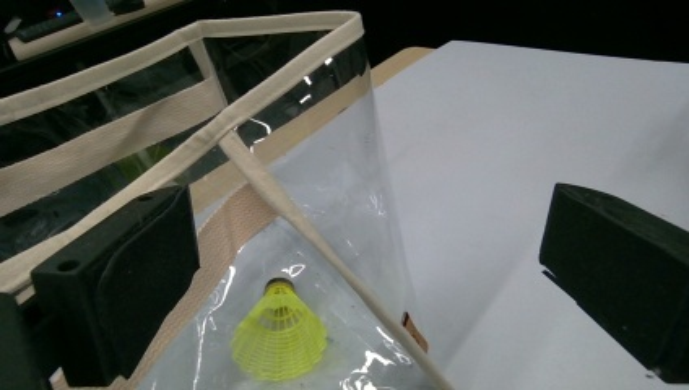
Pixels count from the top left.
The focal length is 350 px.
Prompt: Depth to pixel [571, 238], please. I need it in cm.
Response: 8.1 centimetres.

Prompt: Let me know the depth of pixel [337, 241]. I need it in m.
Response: 0.338 metres.

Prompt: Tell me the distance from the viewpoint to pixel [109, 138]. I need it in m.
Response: 0.243 metres.

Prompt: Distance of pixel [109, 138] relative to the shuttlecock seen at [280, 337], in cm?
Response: 18.7 centimetres.

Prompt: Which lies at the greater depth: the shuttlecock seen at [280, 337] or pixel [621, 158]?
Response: Pixel [621, 158].

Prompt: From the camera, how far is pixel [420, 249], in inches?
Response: 12.3 inches.

